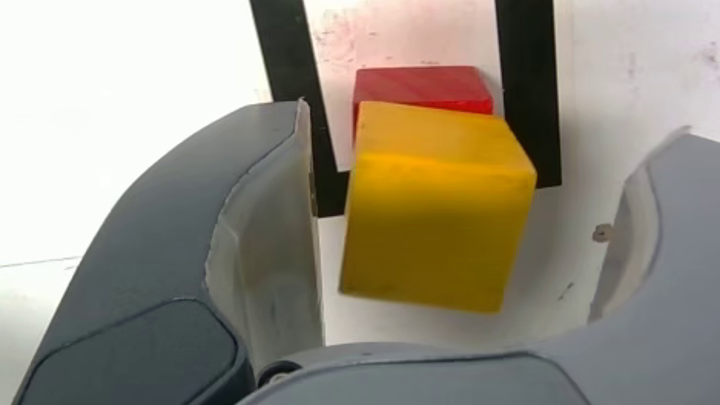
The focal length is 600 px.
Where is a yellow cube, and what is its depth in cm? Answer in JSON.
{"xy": [436, 207], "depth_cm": 13.6}
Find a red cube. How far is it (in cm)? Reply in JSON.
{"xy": [421, 85], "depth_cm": 18.6}
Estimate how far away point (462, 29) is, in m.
0.199
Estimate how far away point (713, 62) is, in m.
0.195
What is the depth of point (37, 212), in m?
0.246
